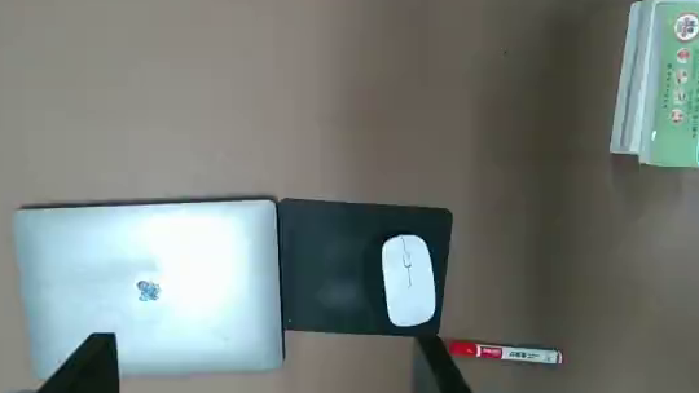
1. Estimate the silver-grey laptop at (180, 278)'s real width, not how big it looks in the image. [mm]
Roughly 210 millimeters.
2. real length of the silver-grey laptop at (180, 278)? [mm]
Roughly 305 millimeters.
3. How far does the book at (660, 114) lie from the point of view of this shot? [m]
Roughly 0.541 meters.
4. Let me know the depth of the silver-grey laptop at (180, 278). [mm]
Roughly 590 millimeters.
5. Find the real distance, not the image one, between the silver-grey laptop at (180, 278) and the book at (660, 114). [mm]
Roughly 567 millimeters.
